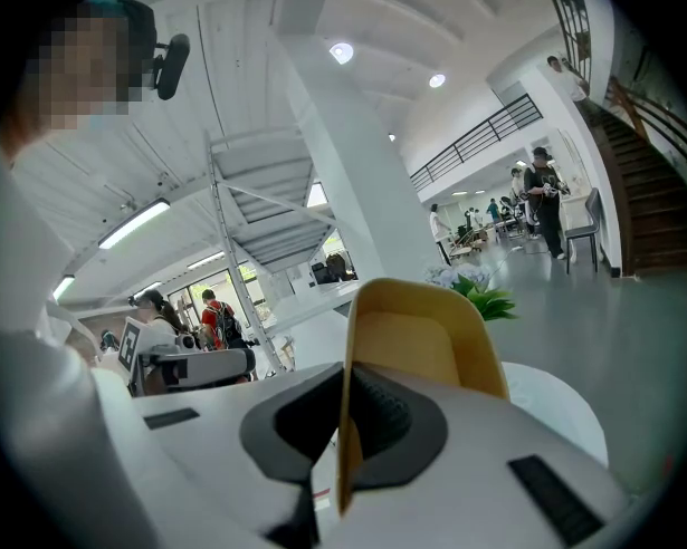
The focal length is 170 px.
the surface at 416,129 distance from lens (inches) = 161.4
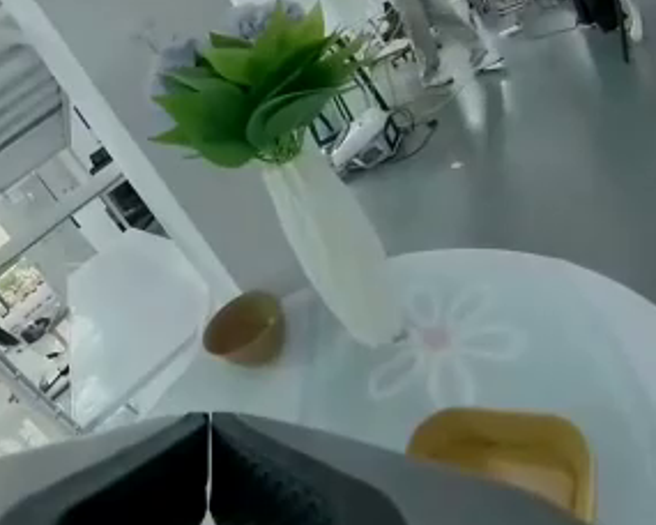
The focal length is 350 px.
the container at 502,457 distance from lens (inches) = 9.1
